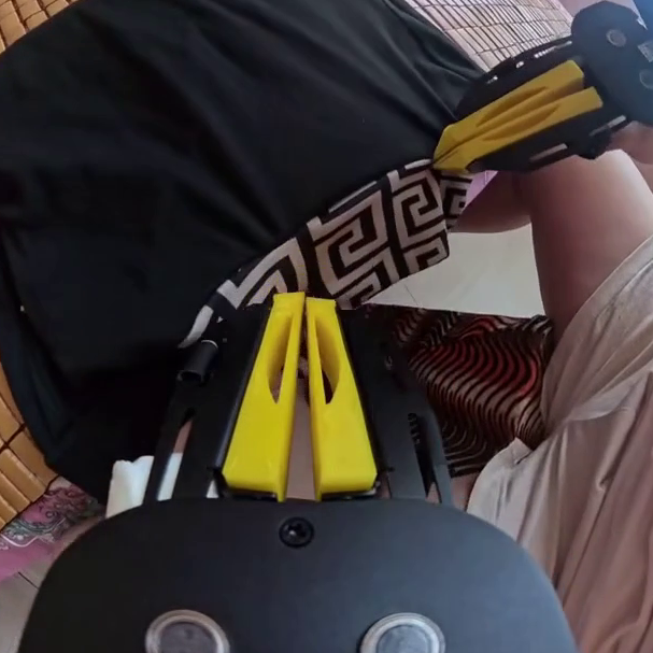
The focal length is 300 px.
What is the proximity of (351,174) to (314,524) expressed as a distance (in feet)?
0.57

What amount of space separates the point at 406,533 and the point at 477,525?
0.02m

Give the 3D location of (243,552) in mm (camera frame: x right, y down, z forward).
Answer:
(-14, 41, 45)

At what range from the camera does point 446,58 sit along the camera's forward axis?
0.20 m

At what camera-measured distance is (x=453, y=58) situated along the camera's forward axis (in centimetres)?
20.8

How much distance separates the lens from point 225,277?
5.85 inches

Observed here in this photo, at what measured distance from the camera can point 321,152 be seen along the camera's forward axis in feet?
0.54

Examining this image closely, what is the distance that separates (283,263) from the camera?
0.516 feet

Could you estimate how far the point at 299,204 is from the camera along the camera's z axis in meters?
0.16

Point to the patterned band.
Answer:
(358, 242)

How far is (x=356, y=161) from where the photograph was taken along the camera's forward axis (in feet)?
0.56

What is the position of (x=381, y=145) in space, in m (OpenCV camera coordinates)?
(0.038, -0.118, 0.176)

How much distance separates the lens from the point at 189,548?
44mm

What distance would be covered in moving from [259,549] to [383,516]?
0.078ft
